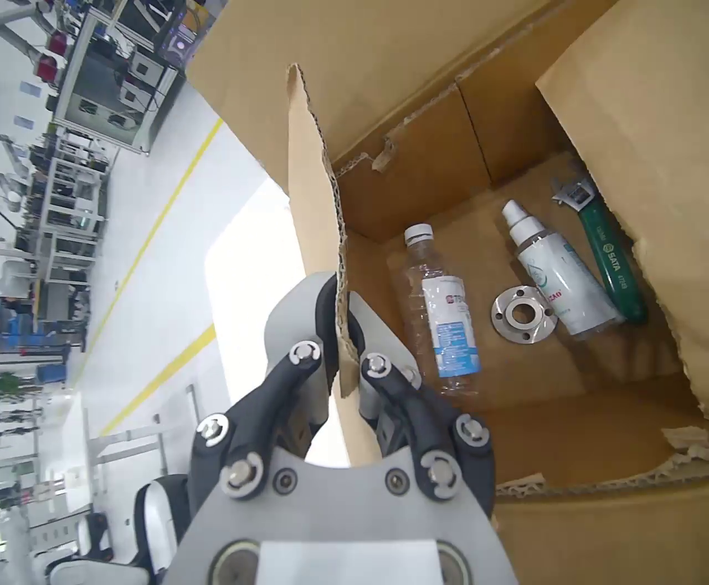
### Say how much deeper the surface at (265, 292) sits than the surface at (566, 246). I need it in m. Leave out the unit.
0.279

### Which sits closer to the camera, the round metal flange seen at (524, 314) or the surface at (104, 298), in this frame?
round metal flange seen at (524, 314)

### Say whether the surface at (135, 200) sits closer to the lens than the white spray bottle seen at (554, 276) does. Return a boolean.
false

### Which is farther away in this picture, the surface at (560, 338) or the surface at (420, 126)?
surface at (560, 338)

